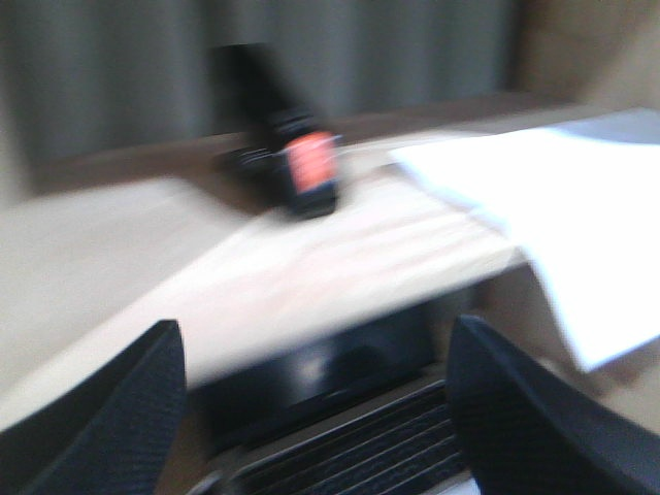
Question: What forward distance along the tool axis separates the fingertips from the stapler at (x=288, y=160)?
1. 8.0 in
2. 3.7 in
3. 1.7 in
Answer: 1. 8.0 in

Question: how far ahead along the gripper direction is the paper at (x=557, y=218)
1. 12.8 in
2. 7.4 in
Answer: 2. 7.4 in

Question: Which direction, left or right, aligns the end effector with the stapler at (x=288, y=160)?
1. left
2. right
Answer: 1. left

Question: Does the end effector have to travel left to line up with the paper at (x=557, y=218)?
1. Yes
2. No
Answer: 2. No

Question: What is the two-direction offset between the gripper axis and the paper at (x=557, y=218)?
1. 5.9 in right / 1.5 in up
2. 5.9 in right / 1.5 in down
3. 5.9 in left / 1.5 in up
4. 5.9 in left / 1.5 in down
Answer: 2. 5.9 in right / 1.5 in down

